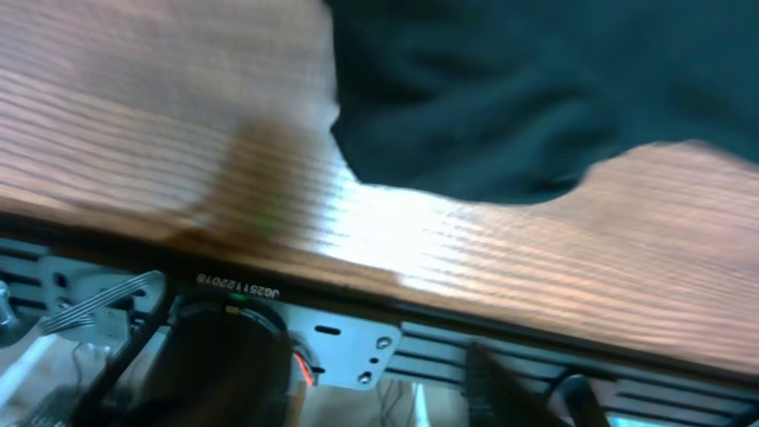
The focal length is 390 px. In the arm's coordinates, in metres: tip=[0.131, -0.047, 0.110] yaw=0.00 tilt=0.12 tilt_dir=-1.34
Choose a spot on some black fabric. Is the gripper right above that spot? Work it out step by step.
Black fabric: pixel (502, 90)
Where the gripper would land: (374, 174)
Error right in the picture ≈ 0.056 m
Error up in the picture ≈ 0.035 m
Picture right, in the arm's axes = (cos(yaw), sin(yaw)) = (cos(0.00), sin(0.00)) = (1.000, 0.000)
Picture up, in the arm's axes = (-sin(yaw), cos(yaw)) = (0.000, 1.000)
Move = error right · picture right + error up · picture up = 0.056 · (1.000, 0.000) + 0.035 · (0.000, 1.000) = (0.056, 0.035) m
Goal = tip + move = (0.131, -0.047) + (0.056, 0.035) = (0.187, -0.012) m
Distance to move = √(0.056² + 0.035²) = 0.066 m
Lined up (within 0.02 m)? 0.066 ≥ 0.02, so no
